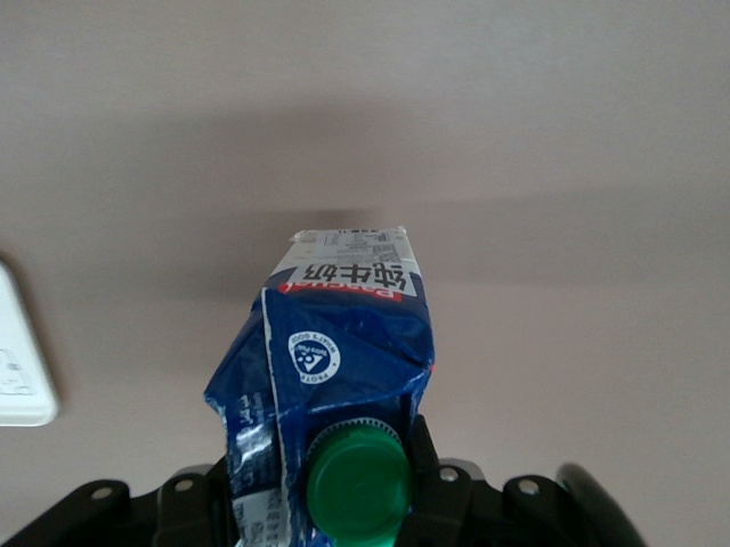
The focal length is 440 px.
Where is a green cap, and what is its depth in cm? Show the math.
Position in the image: (358, 487)
Opposite edges: (307, 485), (411, 485)
Span in pixels = 411 - 307 = 104 px
True span ≈ 2.8 cm
Distance from the camera = focal length * true span / span in pixels = 440 * 2.8 / 104 = 11.8 cm
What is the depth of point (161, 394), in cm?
49.7
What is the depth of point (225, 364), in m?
0.131
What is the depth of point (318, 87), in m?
0.358
